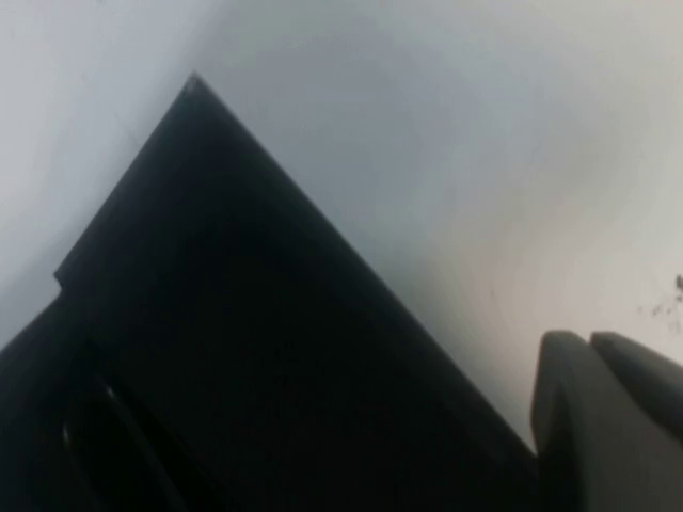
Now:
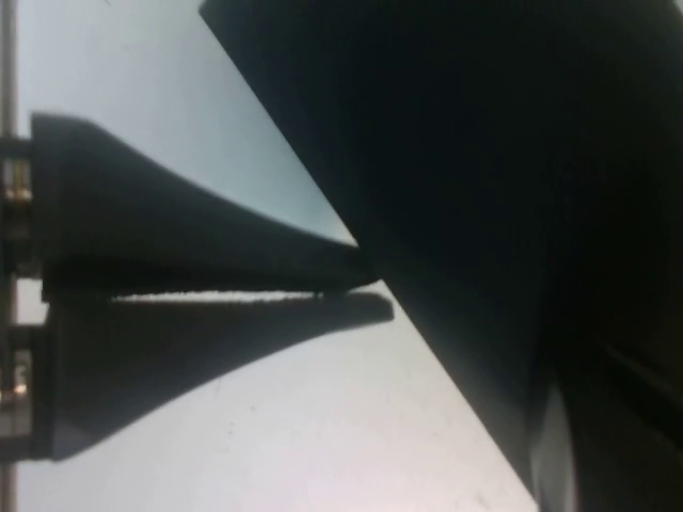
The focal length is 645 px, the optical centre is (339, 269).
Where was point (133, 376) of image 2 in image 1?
out of view
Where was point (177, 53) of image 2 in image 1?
out of view
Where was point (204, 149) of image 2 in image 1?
out of view
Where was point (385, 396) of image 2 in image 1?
out of view
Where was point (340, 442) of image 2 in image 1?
out of view
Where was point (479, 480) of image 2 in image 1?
out of view
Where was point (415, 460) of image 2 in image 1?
out of view
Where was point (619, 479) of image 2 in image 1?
on the gripper
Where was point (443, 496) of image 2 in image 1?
out of view
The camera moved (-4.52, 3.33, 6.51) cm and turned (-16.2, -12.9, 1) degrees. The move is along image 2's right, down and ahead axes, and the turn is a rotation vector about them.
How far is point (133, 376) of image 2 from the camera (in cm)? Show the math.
In image 1: out of view, so can't triangulate
Estimated depth ≈ 11.8 cm
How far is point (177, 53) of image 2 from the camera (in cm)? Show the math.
In image 1: out of view, so can't triangulate
Estimated depth ≈ 20.3 cm
